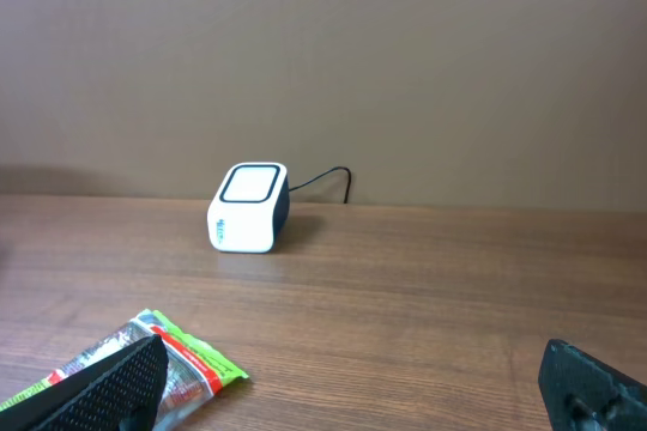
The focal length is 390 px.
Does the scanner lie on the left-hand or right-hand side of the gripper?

left

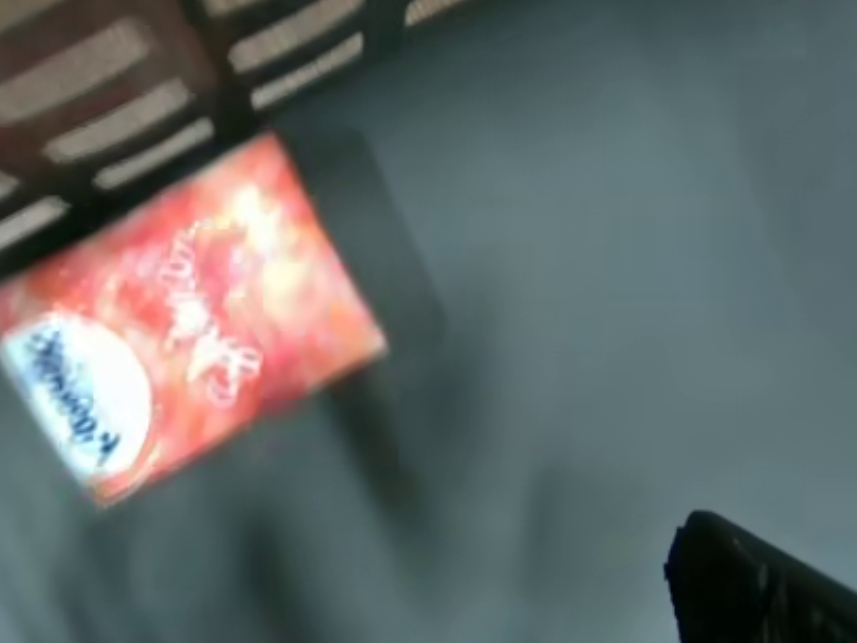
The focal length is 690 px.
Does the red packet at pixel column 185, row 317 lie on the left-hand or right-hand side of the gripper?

left

